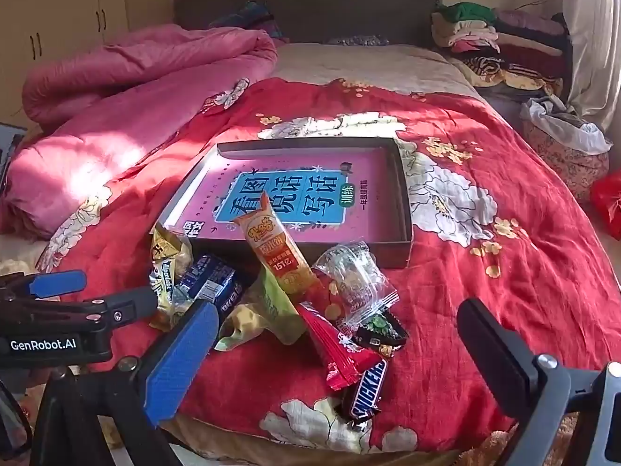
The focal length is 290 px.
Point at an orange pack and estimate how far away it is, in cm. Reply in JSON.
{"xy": [265, 233], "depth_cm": 25.1}
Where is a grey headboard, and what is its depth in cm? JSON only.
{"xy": [338, 2], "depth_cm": 164.7}
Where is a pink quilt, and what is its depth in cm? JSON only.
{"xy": [111, 104], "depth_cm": 52.8}
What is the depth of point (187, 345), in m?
0.084
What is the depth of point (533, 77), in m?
1.288
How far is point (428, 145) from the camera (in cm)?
47.8
